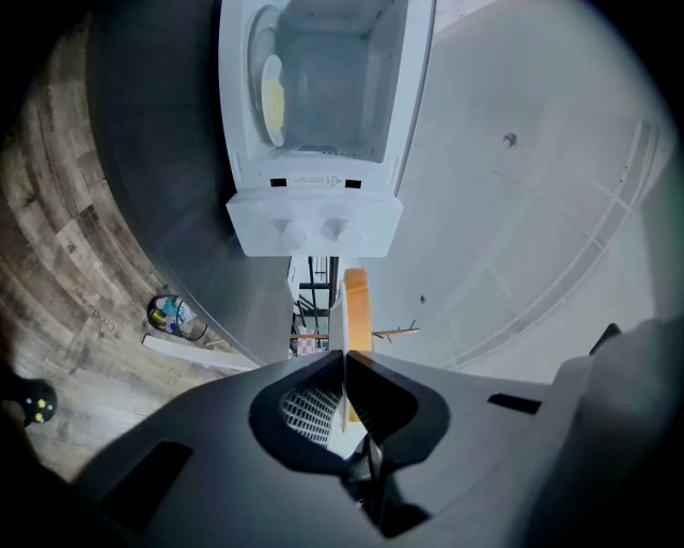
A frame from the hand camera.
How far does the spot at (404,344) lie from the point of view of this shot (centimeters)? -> It's roughly 395.0 centimeters from the lens.
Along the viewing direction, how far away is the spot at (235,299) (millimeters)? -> 245 millimeters or so.
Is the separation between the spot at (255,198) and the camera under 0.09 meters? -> No
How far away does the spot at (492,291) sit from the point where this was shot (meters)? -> Roughly 2.093 meters from the viewpoint.
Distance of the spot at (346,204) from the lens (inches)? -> Looks like 8.0 inches.
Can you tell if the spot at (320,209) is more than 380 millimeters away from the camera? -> No
